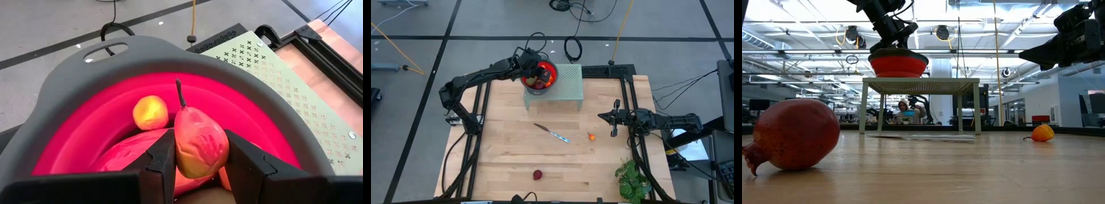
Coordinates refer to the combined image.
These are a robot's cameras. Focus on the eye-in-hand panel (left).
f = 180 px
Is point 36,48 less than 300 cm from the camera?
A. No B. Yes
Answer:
B.
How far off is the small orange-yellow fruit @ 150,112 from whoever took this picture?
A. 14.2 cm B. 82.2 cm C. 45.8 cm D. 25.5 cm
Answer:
A.
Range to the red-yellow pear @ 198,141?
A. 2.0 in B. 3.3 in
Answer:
B.
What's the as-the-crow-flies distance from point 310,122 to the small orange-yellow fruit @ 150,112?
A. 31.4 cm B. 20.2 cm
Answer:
B.
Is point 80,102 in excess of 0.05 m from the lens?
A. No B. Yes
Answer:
B.
